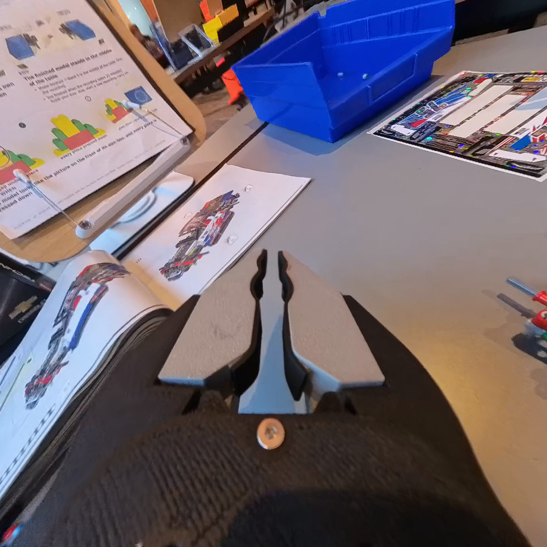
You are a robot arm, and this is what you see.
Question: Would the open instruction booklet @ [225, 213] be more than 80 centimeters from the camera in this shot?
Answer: Nope

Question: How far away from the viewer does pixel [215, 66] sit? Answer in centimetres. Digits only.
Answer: 156.3

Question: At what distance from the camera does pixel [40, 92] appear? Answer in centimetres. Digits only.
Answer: 29.2

